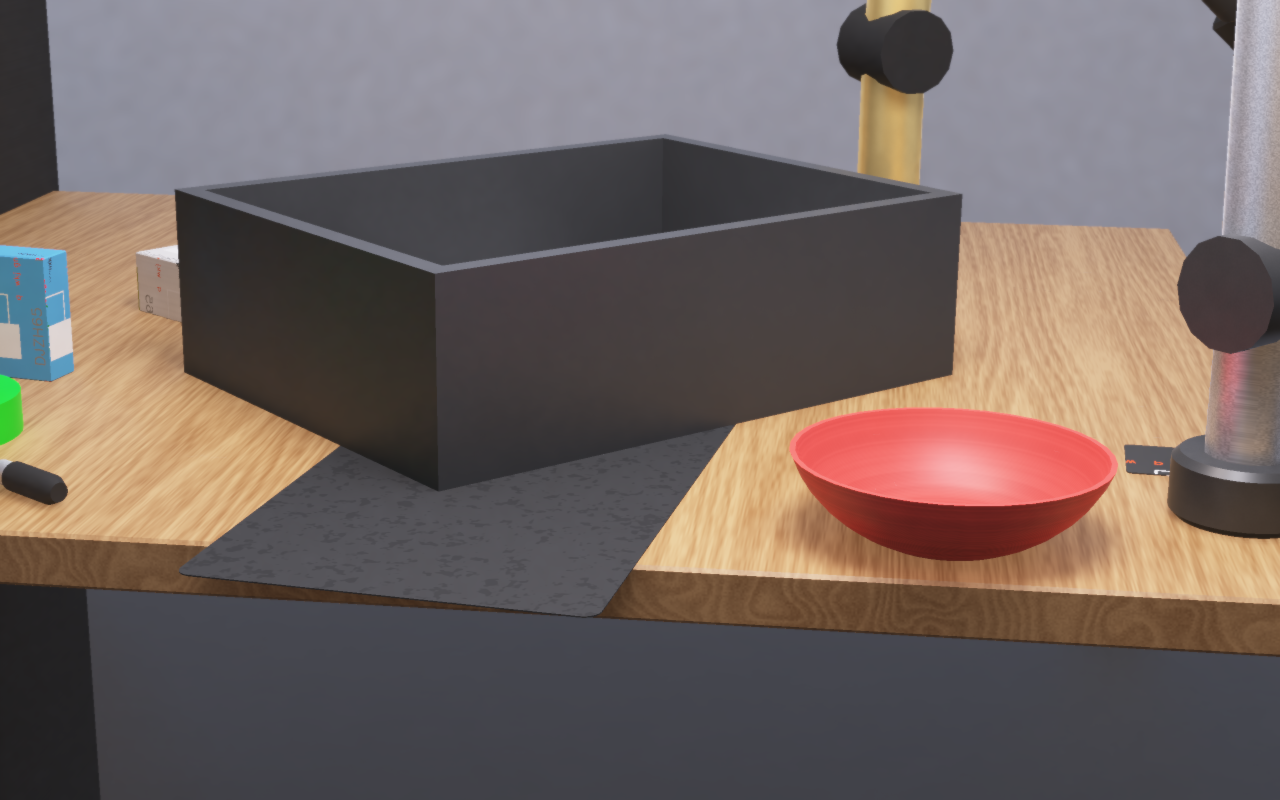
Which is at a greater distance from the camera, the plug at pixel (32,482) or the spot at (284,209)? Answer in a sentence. The spot at (284,209) is the farther one.
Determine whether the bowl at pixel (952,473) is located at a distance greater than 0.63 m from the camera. yep
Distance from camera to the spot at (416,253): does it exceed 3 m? nope
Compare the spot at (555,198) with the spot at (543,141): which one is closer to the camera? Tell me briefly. The spot at (555,198), I think.
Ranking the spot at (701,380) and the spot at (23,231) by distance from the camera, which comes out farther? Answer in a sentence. The spot at (23,231) is the more distant one.
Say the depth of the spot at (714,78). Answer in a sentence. The depth is 4.20 m.
